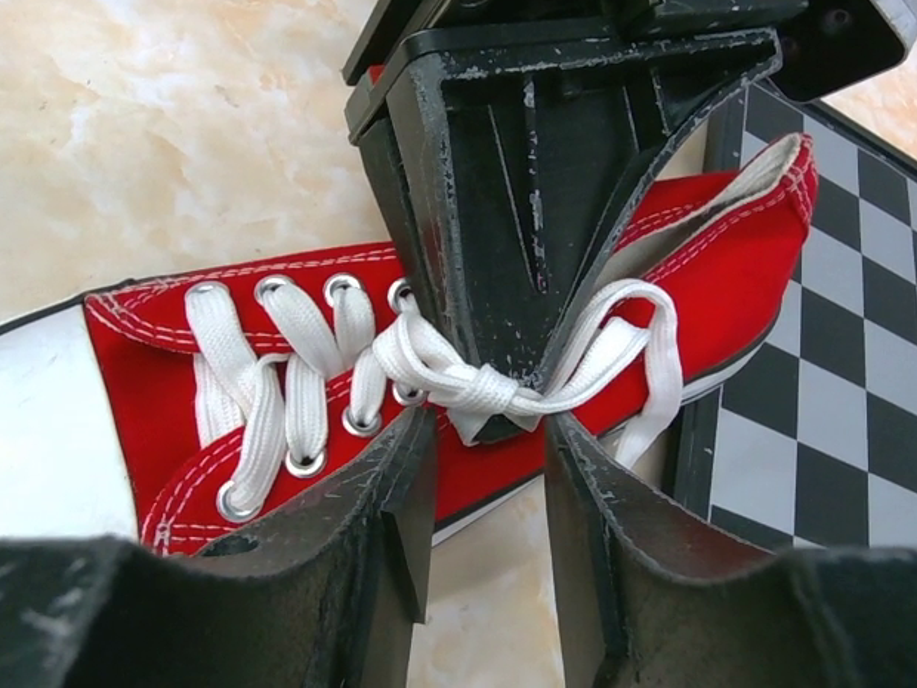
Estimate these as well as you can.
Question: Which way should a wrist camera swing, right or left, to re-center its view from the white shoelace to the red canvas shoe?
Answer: left

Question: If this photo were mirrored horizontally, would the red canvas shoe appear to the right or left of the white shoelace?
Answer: right

